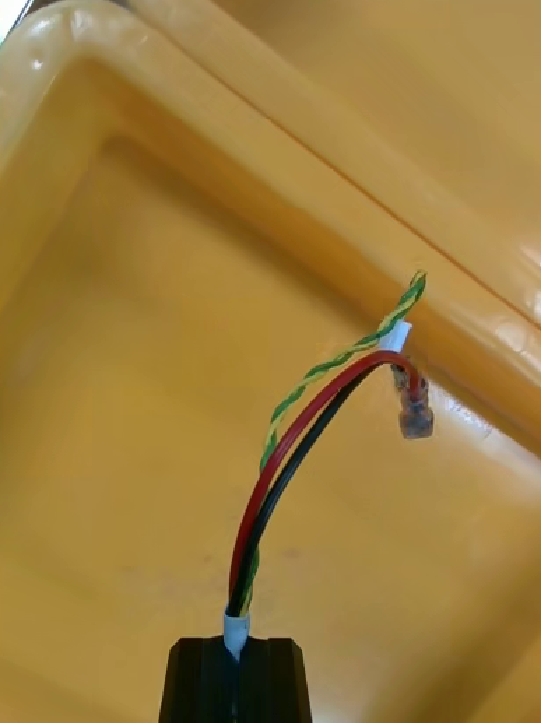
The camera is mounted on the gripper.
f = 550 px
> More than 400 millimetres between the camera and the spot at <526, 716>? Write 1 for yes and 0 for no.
0
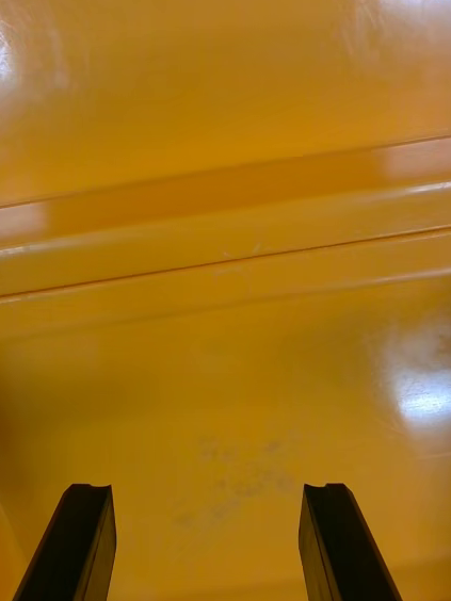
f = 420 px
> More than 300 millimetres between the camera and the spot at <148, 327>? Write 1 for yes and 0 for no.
0
